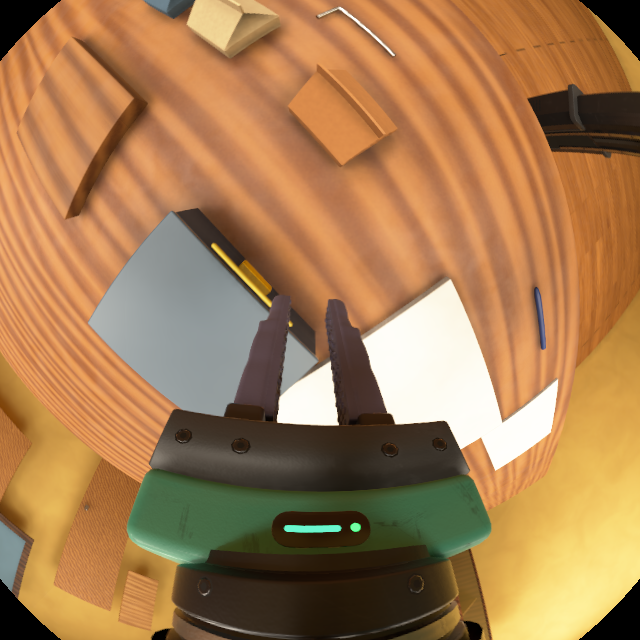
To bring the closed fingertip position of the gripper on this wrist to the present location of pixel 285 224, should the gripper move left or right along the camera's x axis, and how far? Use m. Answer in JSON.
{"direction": "left", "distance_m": 0.027}

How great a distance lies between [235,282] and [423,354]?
250 mm

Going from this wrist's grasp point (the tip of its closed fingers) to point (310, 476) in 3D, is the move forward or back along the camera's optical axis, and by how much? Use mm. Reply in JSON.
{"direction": "back", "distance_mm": 120}

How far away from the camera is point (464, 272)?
10.54 inches

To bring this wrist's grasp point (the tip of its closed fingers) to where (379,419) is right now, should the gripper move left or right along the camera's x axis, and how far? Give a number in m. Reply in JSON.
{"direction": "right", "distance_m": 0.027}

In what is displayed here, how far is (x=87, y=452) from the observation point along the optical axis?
167.2 cm

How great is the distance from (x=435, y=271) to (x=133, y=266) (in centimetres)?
31.5

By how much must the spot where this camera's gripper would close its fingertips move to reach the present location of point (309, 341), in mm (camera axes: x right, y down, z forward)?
(-3, 31, 99)

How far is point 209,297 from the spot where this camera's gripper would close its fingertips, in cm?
9.4

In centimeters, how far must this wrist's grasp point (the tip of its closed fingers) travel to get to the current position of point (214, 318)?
9.4

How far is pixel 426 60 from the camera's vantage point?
0.143m

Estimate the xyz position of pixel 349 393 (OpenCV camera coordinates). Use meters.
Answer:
(0.011, 0.027, 0.088)

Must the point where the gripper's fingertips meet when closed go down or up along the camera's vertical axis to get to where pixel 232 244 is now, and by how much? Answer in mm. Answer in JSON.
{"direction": "up", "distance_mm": 73}

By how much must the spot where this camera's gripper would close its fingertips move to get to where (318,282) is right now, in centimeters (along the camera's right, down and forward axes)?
(0.6, -3.3, 10.4)

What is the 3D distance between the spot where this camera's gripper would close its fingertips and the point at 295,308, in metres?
0.120

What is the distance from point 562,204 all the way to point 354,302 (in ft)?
1.185

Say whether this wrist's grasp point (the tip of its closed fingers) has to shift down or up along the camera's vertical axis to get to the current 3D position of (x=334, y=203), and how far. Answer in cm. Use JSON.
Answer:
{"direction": "up", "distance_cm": 10.9}

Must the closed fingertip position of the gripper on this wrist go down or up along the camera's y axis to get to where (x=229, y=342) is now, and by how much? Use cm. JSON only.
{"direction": "down", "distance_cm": 2.8}

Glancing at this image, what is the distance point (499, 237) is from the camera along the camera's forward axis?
0.244m

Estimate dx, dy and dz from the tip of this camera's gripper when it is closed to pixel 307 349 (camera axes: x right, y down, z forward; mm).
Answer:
(-4, 37, 73)
